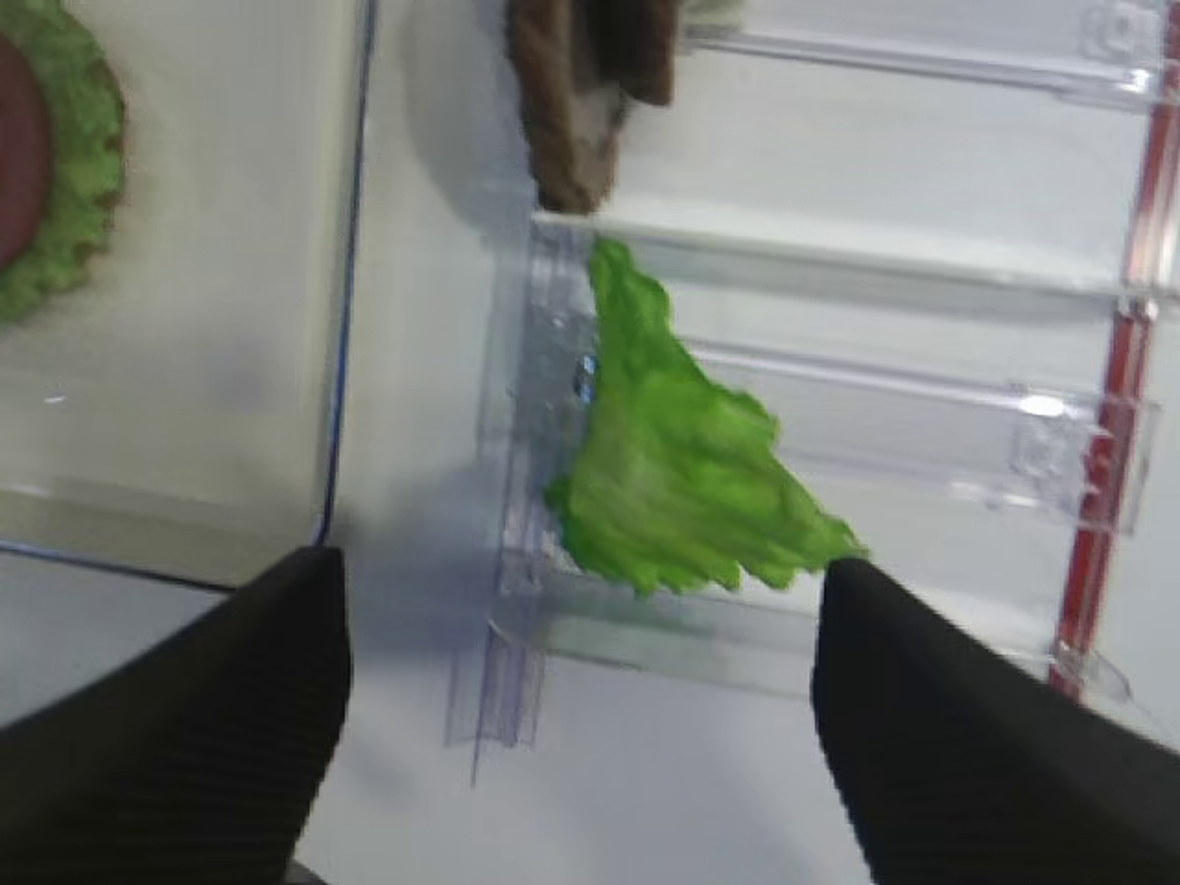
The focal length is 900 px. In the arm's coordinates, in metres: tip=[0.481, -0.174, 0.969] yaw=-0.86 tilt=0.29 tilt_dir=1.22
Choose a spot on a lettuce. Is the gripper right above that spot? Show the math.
Lettuce: at (677, 498)
Spot straight below the gripper: (643, 474)
Offset right in the image ≈ 0.008 m
Offset up in the image ≈ -0.006 m
Image right, in the arm's axes = (cos(yaw), sin(yaw)) = (cos(-0.86), sin(-0.86)) = (0.652, -0.758)
Image up, in the arm's axes = (-sin(yaw), cos(yaw)) = (0.758, 0.652)
Move = offset right × image right + offset up × image up = 0.008 × (0.652, -0.758) + (-0.006) × (0.758, 0.652) = (0.001, -0.010) m
Target = tip + move = (0.481, -0.174) + (0.001, -0.010) = (0.482, -0.184) m
Length of the move = √(0.001² + (-0.010)²) = 0.010 m
Lined up (within 0.02 m)? 0.010 < 0.02, so yes
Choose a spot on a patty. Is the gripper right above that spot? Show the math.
Patty: at (26, 129)
Spot straight below the gripper: (643, 474)
Offset right in the image ≈ -0.173 m
Offset up in the image ≈ 0.086 m
Image right, in the arm's axes = (cos(yaw), sin(yaw)) = (cos(-0.86), sin(-0.86)) = (0.652, -0.758)
Image up, in the arm's axes = (-sin(yaw), cos(yaw)) = (0.758, 0.652)
Move = offset right × image right + offset up × image up = -0.173 × (0.652, -0.758) + 0.086 × (0.758, 0.652) = (-0.048, 0.187) m
Target = tip + move = (0.481, -0.174) + (-0.048, 0.187) = (0.433, 0.013) m
Length of the move = √((-0.048)² + 0.187²) = 0.193 m
Lined up (within 0.02 m)? 0.193 ≥ 0.02, so no
